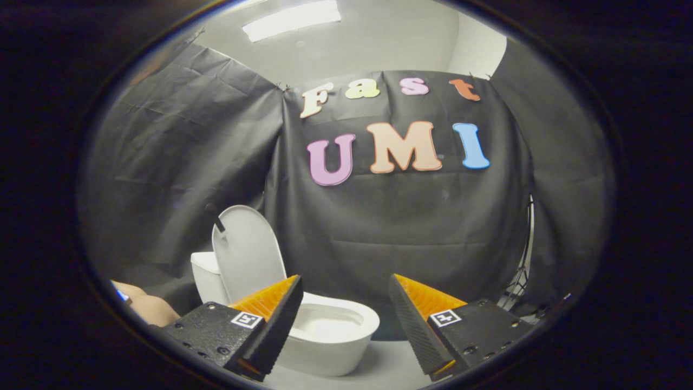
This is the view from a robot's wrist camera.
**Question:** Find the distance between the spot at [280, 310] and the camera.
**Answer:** about 8.0 cm

